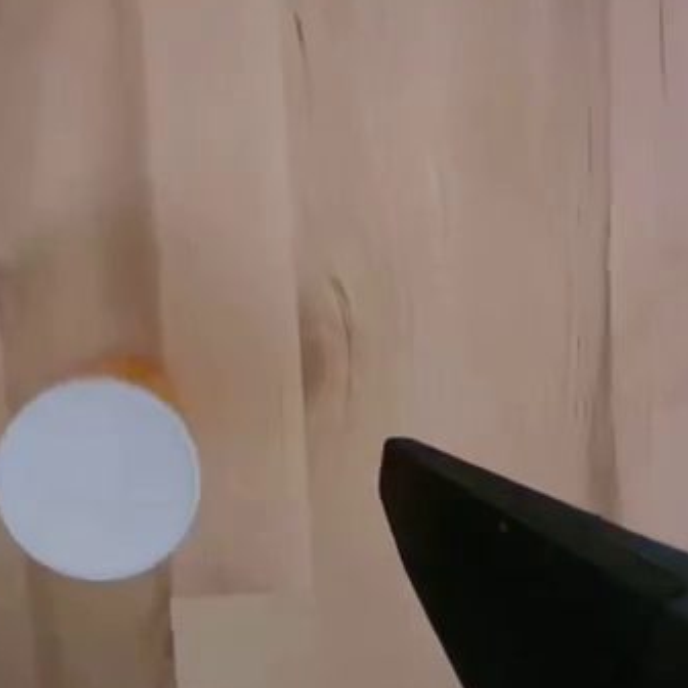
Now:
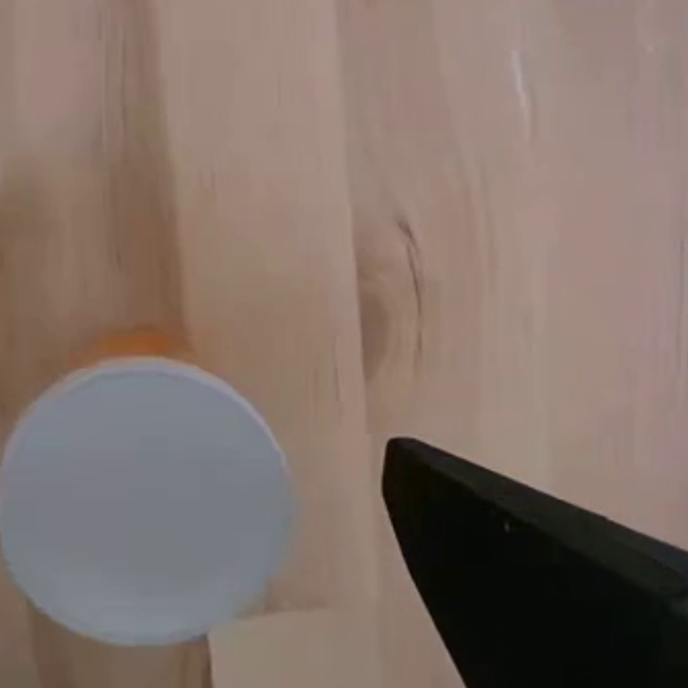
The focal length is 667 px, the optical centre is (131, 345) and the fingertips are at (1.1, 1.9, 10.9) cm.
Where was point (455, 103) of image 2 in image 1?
[381, 193]
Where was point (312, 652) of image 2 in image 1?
[256, 631]
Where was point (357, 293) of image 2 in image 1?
[299, 338]
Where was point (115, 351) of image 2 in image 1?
[91, 373]
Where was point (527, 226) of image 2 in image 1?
[439, 292]
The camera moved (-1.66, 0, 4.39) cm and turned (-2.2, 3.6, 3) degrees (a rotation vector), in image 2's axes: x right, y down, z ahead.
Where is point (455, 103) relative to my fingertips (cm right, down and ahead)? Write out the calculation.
In image 1: (381, 193)
Lens distortion: small
Corrected for the turn = (381, 193) rotated by (2.2, -3.6, -3) degrees = (328, 158)
Disparity in x = 328 - 455 = -127 px
Pixels from centre = 328 - 131 = 197 px
Depth = (focal length * move right - pixels from centre * move ahead) / disparity = (667 * (-1.66) - 197 * 4.39) / (-127) = (-1107.22 - 864.83) / (-127) = -1972.05 / (-127) = 15.5 cm
Right of the camera = (x - centre x) * depth / focal length = (455 - 131) * 15.5 / 667 = 7.5 cm
Down from the camera = (y - centre y) * depth / focal length = (103 - 345) * 15.5 / 667 = -5.6 cm
Offset = (right, down, depth) - fingertips = (7.5, -5.6, 15.5) - (1.1, 1.9, 10.9) = (6.4, -7.5, 4.6) cm
Between the fingers? no
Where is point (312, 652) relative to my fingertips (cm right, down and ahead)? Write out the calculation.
In image 1: (256, 631)
Lens distortion: small
Corrected for the turn = (256, 631) rotated by (2.2, -3.6, -3) degrees = (225, 593)
Disparity in x = 225 - 312 = -87 px
Pixels from centre = 225 - 131 = 94 px
Depth = (focal length * move right - pixels from centre * move ahead) / disparity = (667 * (-1.66) - 94 * 4.39) / (-87) = (-1107.22 - 412.66) / (-87) = -1519.88 / (-87) = 17.5 cm
Right of the camera = (x - centre x) * depth / focal length = (312 - 131) * 17.5 / 667 = 4.7 cm
Down from the camera = (y - centre y) * depth / focal length = (652 - 345) * 17.5 / 667 = 8.1 cm
Offset = (right, down, depth) - fingertips = (4.7, 8.1, 17.5) - (1.1, 1.9, 10.9) = (3.6, 6.2, 6.6) cm
Between the fingers? no
